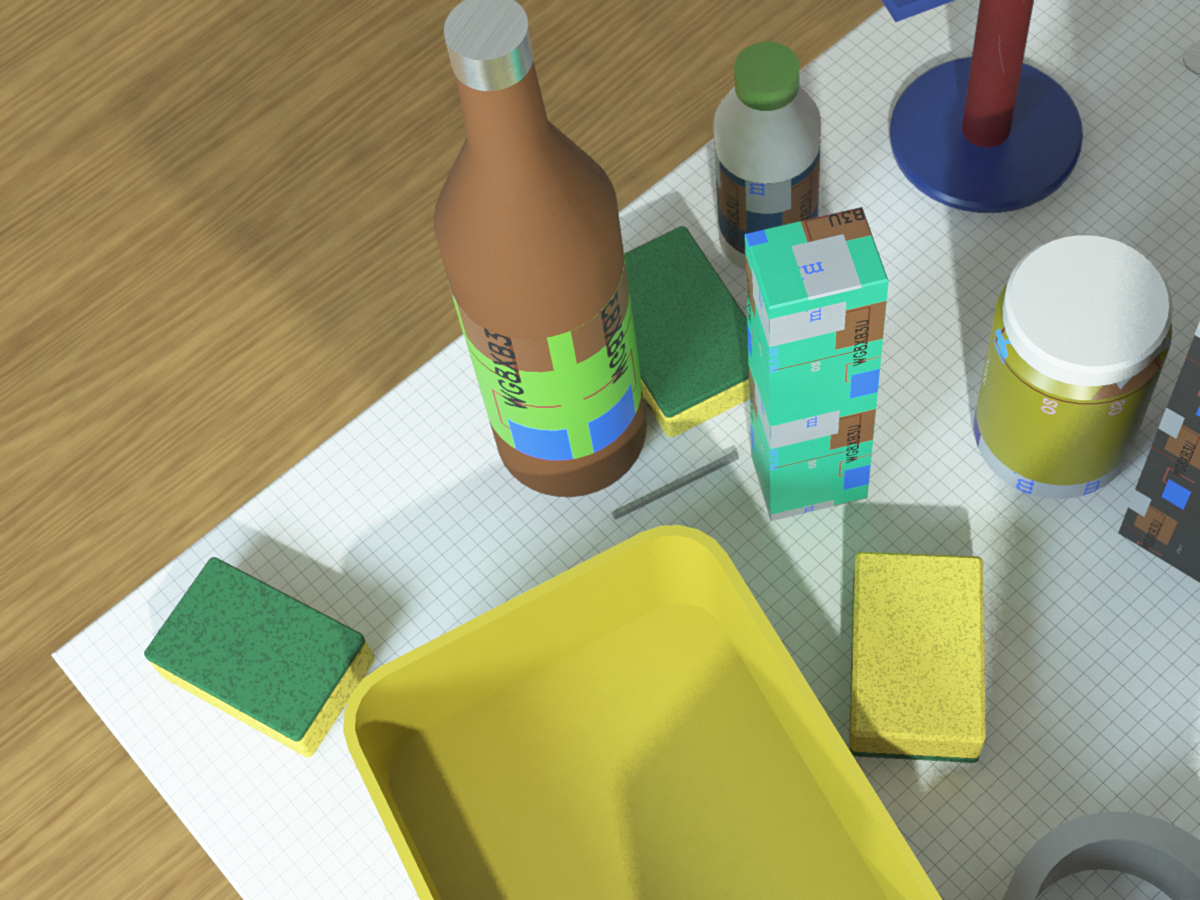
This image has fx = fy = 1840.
Which one's further back, the bottle @ 537,270 or the surface at 508,454?
It would be the surface at 508,454.
Where along the depth axis is the surface at 192,526, counting from the camera?
Around 174.5cm.
Depth to the sponge @ 917,657, please.
81.2cm, roughly.
Which object lies further away from the lens, the surface at 136,1 or the surface at 1072,315?
Looks like the surface at 136,1.
The surface at 283,687 — depth?
The surface at 283,687 sits about 83.2cm away.
From this vantage point, how far off is the surface at 391,168?
Estimated at 192.1cm.
